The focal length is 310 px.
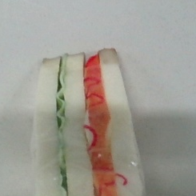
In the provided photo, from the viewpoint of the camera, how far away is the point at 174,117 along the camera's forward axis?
20.5 centimetres

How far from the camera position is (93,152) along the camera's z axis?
0.488ft

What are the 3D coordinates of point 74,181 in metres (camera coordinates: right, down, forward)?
(-0.011, 0.038, 0.139)

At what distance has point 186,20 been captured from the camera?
7.80 inches

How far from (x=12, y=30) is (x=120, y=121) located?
8.8 cm

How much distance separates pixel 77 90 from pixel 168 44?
0.222ft

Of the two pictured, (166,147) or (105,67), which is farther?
(166,147)

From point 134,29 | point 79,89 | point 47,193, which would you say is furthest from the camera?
point 134,29

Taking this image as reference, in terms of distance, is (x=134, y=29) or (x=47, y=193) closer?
(x=47, y=193)

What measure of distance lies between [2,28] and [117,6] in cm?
7.0

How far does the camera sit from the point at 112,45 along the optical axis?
197 millimetres

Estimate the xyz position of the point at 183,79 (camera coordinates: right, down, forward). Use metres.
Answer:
(0.054, -0.011, 0.202)

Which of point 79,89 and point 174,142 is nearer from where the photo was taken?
point 79,89

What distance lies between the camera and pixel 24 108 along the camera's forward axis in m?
0.198

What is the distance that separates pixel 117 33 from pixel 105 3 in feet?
0.061

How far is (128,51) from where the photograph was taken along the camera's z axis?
0.198m

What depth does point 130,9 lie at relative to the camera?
0.639ft

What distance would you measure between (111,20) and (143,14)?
20 millimetres

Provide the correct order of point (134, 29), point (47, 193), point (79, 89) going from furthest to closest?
1. point (134, 29)
2. point (79, 89)
3. point (47, 193)

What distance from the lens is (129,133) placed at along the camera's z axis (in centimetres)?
15.9

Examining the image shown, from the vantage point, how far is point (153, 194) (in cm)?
21.0

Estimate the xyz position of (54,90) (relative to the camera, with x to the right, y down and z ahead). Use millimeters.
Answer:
(-24, -4, 174)

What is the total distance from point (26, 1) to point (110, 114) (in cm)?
8.6
